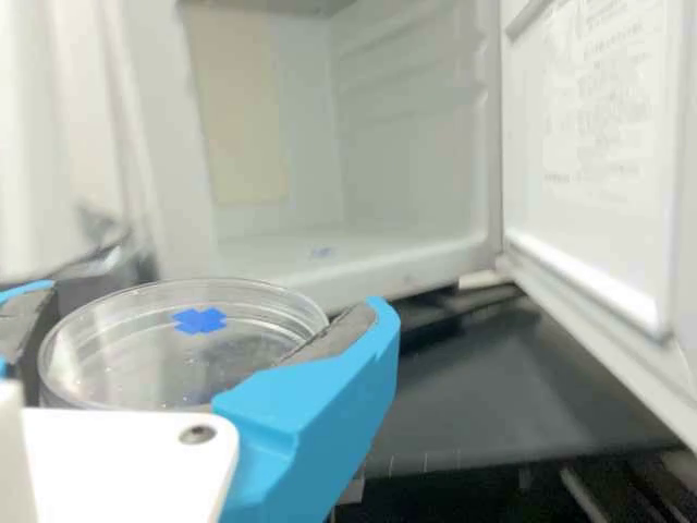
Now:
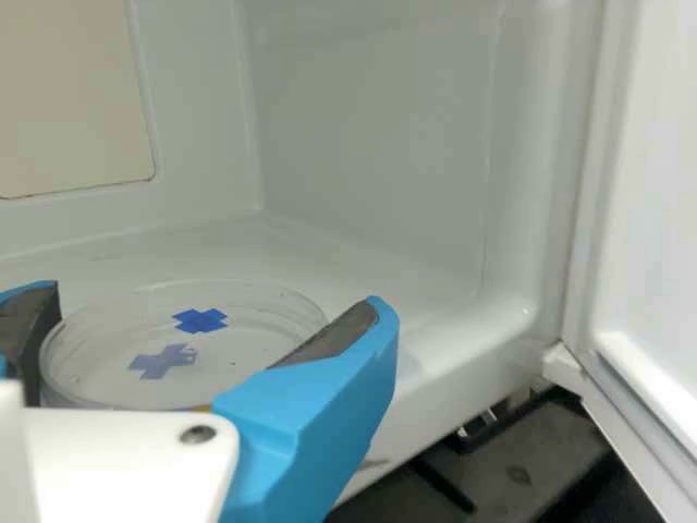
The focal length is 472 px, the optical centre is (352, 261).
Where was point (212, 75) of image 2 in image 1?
[315, 140]
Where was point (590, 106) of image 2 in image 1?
[498, 140]
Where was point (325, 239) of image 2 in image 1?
[381, 227]
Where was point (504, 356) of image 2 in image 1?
[472, 256]
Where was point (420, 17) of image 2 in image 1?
[429, 107]
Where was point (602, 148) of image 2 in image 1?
[503, 157]
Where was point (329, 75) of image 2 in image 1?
[384, 136]
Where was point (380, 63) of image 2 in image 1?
[411, 128]
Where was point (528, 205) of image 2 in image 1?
[479, 186]
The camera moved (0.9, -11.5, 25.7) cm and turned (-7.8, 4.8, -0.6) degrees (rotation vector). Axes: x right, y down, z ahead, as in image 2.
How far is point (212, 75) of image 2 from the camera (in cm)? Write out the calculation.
Match in image 1: (315, 140)
Lens distortion: small
Without the rotation = (315, 140) rotated by (7.8, -4.8, 0.6) degrees = (274, 66)
Disparity in x = 274 − 212 = 62 px
Pixels from centre = 274 − 352 = -78 px
Depth = (focal length × move right − pixels from centre × move ahead) / disparity = (472 × 0.9 − (-78) × 25.7) / 62 = (424.8 − (-2004.6)) / 62 = 2429.4 / 62 = 39.2 cm
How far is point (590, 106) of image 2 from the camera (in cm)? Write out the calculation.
Match in image 1: (498, 140)
Lens distortion: small
Without the rotation = (498, 140) rotated by (7.8, -4.8, 0.6) degrees = (463, 74)
Disparity in x = 463 − 590 = -127 px
Pixels from centre = 463 − 352 = 111 px
Depth = (focal length × move right − pixels from centre × move ahead) / disparity = (472 × 0.9 − 111 × 25.7) / (-127) = (424.8 − 2852.7) / (-127) = -2427.9 / (-127) = 19.1 cm
